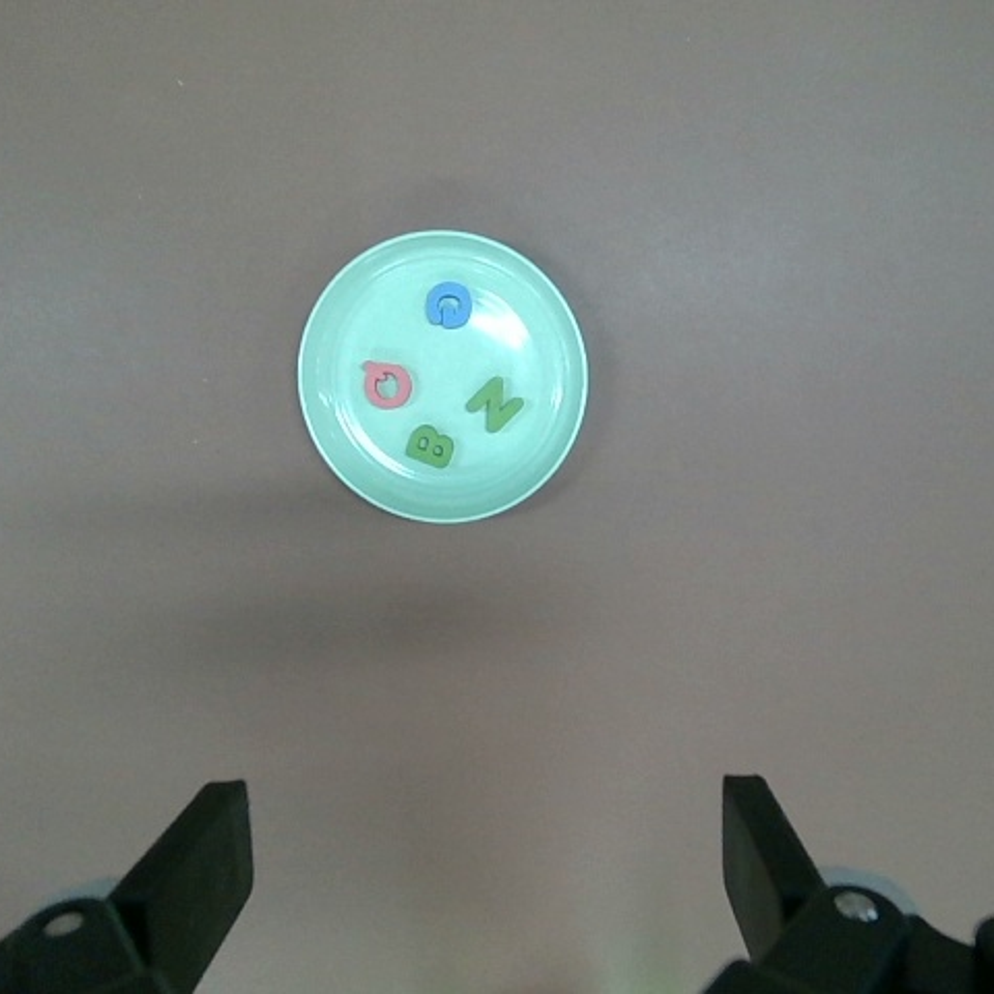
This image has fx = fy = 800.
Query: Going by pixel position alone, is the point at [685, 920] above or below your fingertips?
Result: Below
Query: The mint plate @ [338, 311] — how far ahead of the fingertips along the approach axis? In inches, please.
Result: 16.0 inches
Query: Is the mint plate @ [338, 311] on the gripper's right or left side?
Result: Left
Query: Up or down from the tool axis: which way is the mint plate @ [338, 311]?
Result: Up
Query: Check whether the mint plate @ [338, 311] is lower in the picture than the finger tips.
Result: No
